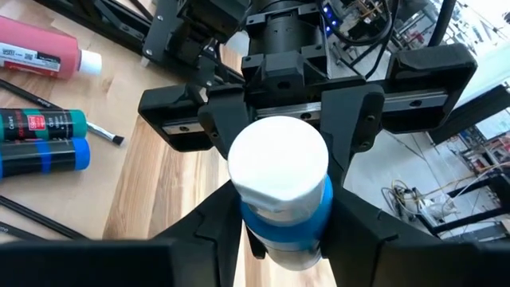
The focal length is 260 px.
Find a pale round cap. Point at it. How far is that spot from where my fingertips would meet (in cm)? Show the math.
Where the fingertips would meet: at (280, 188), depth ~ 10.9 cm
Pale round cap: at (91, 64), depth ~ 30.9 cm
Ahead = object depth - fingertip depth = 30.9 - 10.9 = 20.0 cm
Right of the fingertips ~ -20.8 cm
Down from the fingertips ~ -11.6 cm
Total distance = sqrt(ahead**2 + right**2 + down**2) = sqrt(20.0**2 + (-20.8)**2 + (-11.6)**2) = 31.1 cm
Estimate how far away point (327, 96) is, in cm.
12.9
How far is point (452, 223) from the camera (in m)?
2.96
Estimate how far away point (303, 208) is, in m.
0.07
